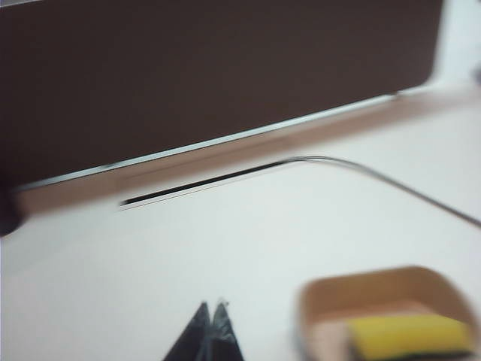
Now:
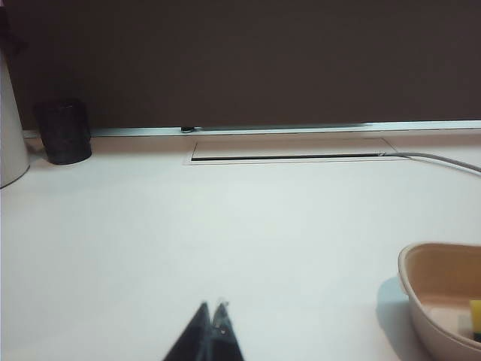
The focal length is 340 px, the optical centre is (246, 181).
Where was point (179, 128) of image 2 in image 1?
[102, 166]
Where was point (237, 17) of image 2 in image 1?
[131, 63]
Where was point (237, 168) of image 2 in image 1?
[166, 205]
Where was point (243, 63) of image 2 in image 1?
[148, 100]
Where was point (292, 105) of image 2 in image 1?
[204, 125]
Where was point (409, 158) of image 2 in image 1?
[308, 160]
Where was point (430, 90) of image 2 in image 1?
[318, 90]
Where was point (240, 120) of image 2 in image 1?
[159, 147]
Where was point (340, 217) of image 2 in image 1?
[254, 244]
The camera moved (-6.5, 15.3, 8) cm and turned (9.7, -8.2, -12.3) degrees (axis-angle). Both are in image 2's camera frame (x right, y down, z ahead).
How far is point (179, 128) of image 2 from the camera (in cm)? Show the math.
Match in image 1: (102, 166)
Lens distortion: small
Without the rotation = (102, 166) rotated by (-9.7, 8.2, 12.3) degrees = (156, 199)
Parallax in y = 199 - 128 = 71 px
Pixels from centre = 199 - 181 = 18 px
Depth = (focal length * move down - pixels from centre * move ahead) / parallax = (340 * 15.3 - 18 * 8) / 71 = (5202 - 144) / 71 = 5058 / 71 = 71.2 cm
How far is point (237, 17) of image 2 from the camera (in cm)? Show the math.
Match in image 1: (131, 63)
Lens distortion: small
Without the rotation = (131, 63) rotated by (-9.7, 8.2, 12.3) degrees = (206, 112)
Parallax in y = 112 - 17 = 95 px
Pixels from centre = 112 - 181 = -69 px
Depth = (focal length * move down - pixels from centre * move ahead) / parallax = (340 * 15.3 - (-69) * 8) / 95 = (5202 - (-552)) / 95 = 5754 / 95 = 60.6 cm
